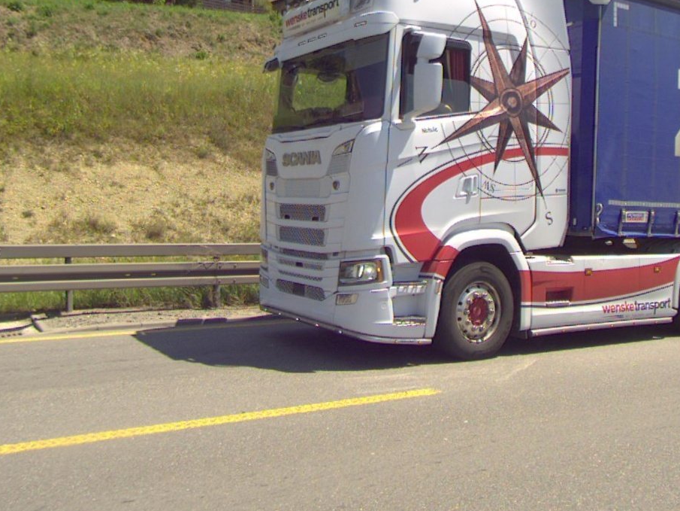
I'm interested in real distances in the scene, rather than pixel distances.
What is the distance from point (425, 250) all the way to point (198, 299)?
4136 mm

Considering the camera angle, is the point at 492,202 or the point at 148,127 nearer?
the point at 492,202

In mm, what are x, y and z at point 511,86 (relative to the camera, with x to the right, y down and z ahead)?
(1780, -1692, 7630)

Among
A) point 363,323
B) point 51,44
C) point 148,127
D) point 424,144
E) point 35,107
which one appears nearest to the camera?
point 424,144

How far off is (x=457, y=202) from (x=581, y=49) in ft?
7.85

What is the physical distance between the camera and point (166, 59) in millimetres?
31967

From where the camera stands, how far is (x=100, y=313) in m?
8.94

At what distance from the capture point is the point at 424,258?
7282mm

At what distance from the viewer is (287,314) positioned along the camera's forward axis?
31.7 ft

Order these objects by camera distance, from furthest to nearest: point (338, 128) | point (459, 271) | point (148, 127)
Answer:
point (148, 127) > point (338, 128) > point (459, 271)

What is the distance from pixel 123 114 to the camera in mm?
16632

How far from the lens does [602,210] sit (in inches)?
340

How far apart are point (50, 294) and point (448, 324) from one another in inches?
205

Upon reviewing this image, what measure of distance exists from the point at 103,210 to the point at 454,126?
8.71 m

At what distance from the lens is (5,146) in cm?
1431

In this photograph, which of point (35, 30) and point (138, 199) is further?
point (35, 30)

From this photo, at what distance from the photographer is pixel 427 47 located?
7472mm

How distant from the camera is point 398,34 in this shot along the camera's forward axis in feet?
24.0

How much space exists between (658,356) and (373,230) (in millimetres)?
3129

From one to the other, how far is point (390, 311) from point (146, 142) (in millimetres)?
10426

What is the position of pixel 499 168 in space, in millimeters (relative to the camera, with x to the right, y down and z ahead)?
(1619, -858, 7528)

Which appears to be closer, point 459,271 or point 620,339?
point 459,271

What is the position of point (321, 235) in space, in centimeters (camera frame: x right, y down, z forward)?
(-22, -22, 852)
